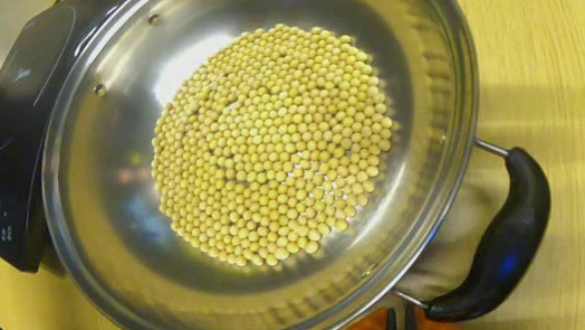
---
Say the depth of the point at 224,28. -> 24.9 centimetres
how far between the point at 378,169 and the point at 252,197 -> 7.7 centimetres
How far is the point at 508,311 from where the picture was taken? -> 14.8 centimetres
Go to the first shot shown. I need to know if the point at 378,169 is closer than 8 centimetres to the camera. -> no
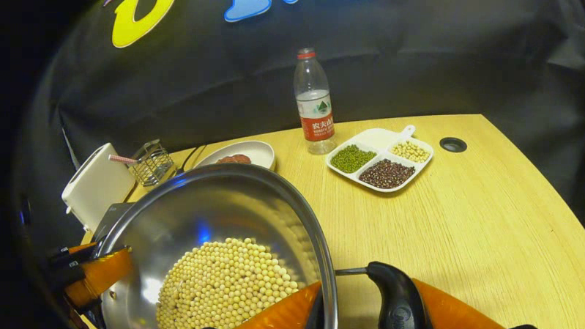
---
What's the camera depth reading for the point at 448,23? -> 33.4 centimetres
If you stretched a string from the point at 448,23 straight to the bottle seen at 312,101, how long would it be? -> 35.8 centimetres
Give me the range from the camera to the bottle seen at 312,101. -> 40.0 centimetres
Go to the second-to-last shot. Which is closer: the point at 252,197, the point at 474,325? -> the point at 474,325
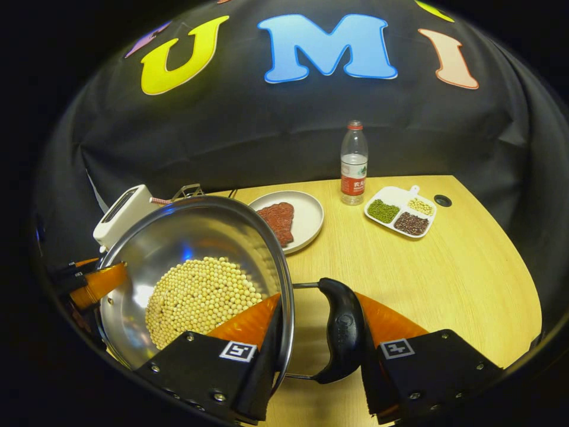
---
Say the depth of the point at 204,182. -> 61.0 centimetres
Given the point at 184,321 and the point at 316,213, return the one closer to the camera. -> the point at 184,321
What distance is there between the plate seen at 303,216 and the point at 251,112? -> 34.8 centimetres
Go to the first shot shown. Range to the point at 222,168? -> 22.3 centimetres
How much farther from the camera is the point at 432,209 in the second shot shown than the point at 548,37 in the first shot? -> 8.1 centimetres
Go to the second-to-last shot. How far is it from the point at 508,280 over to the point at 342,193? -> 27.3 centimetres
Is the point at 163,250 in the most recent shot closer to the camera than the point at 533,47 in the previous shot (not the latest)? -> yes
